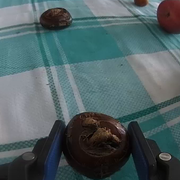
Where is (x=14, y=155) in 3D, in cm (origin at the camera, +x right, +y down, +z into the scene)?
(-6.3, 5.5, 12.0)

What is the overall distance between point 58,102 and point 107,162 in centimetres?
8.1

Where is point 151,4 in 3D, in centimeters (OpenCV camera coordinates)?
(14.8, -20.6, 33.8)

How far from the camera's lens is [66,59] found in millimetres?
190

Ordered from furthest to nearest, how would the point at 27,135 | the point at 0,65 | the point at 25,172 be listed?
1. the point at 0,65
2. the point at 27,135
3. the point at 25,172

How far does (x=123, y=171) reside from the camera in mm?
125

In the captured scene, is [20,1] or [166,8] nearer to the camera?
[166,8]

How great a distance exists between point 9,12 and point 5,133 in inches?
8.60

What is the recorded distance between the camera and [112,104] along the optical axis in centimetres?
16.3

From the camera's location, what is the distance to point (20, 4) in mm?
261

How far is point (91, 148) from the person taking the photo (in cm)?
9.7

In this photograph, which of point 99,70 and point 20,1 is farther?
point 20,1

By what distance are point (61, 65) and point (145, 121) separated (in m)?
0.11

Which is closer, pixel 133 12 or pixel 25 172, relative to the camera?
pixel 25 172

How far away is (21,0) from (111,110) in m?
0.28

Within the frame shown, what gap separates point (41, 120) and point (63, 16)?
0.486ft

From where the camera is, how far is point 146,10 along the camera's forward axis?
0.31 metres

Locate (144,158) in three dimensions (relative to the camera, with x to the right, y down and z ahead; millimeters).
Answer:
(28, 36, 77)

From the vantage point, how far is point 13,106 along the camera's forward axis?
14.6cm

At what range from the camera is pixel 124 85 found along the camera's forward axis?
0.18 metres

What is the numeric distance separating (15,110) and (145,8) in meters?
0.32

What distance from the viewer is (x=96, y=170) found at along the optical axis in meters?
0.09

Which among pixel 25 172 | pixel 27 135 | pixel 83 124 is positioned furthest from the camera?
pixel 27 135
